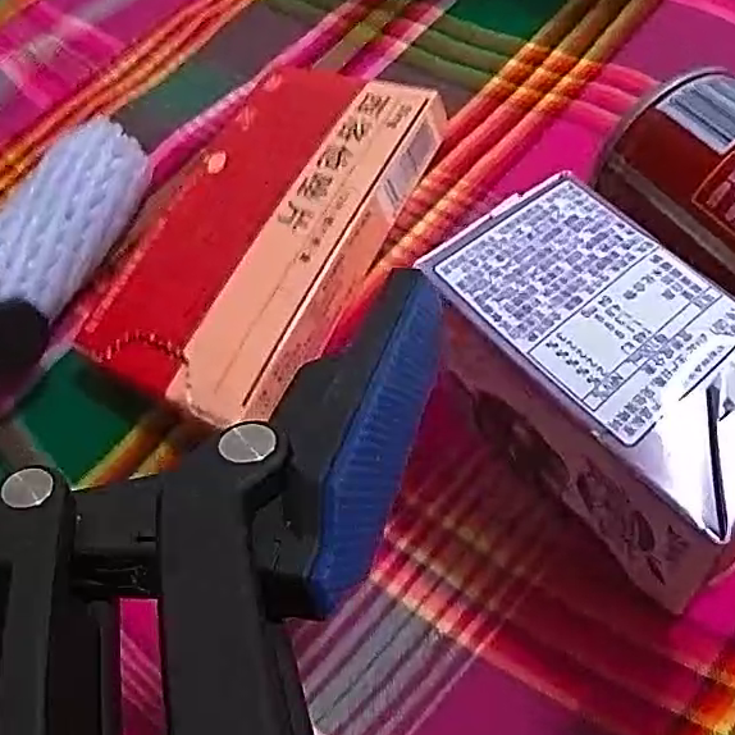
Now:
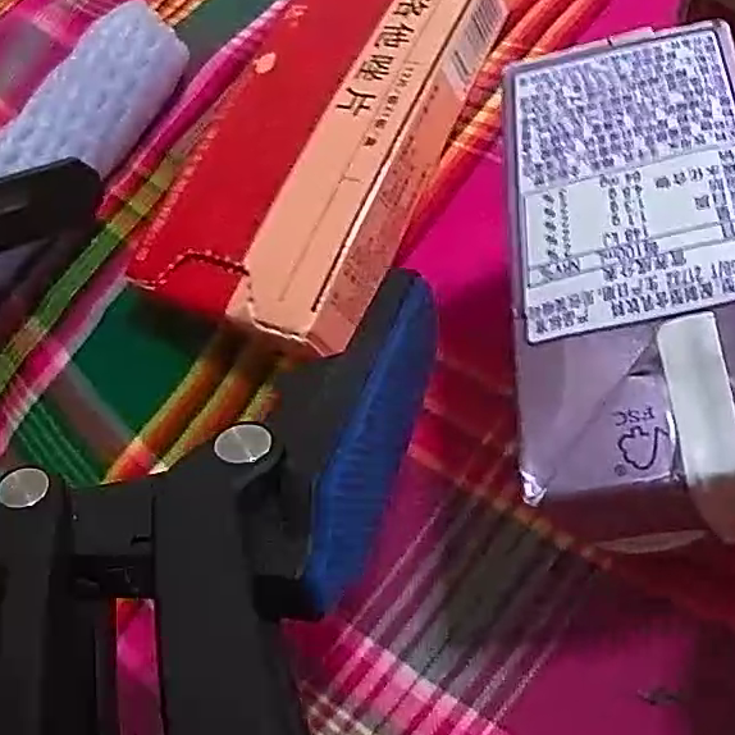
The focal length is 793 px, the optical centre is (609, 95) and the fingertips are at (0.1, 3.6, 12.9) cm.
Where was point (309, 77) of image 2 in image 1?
[255, 184]
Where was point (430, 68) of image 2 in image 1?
[365, 194]
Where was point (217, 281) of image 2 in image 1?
[159, 363]
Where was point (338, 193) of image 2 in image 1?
[272, 302]
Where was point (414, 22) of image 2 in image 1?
[354, 146]
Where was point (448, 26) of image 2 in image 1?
[385, 155]
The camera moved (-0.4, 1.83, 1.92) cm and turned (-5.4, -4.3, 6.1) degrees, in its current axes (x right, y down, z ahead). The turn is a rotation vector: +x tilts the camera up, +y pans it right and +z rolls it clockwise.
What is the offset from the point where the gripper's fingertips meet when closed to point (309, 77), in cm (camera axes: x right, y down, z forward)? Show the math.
Match in image 1: (255, 184)
Lens distortion: too large to triangulate
Depth by eye ~ 18.3 cm
Right of the camera ~ -7.3 cm
Down from the camera ~ -0.4 cm
Offset = (right, down, depth) - fingertips = (-7.3, -0.4, 18.3) - (0.1, 3.6, 12.9) = (-7.4, -4.0, 5.4) cm
Is that point where the fingertips would close? no
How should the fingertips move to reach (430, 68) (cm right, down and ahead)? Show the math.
Match in image 1: (365, 194)
Lens distortion: too large to triangulate
Depth by eye ~ 17.8 cm
Right of the camera = (x - centre x) * depth / focal length = (430 - 609) * 17.8 / 793 = -4.0 cm
Down from the camera = (y - centre y) * depth / focal length = (68 - 95) * 17.8 / 793 = -0.6 cm
Offset = (right, down, depth) - fingertips = (-4.0, -0.6, 17.8) - (0.1, 3.6, 12.9) = (-4.1, -4.2, 4.9) cm
Is that point where the fingertips would close? no
